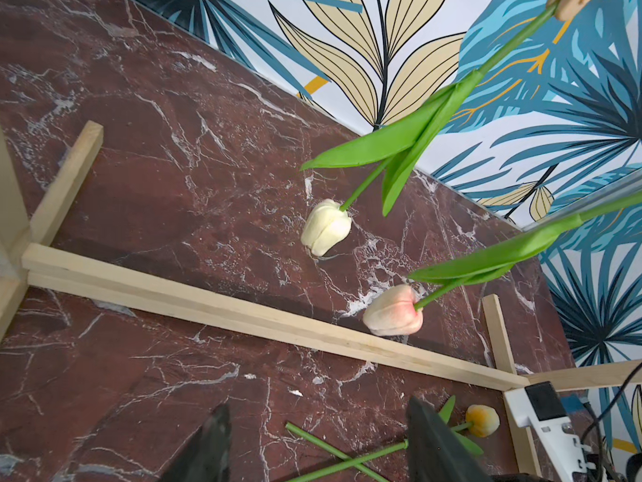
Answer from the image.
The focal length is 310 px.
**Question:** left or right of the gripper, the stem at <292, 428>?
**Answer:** Left, no doubt.

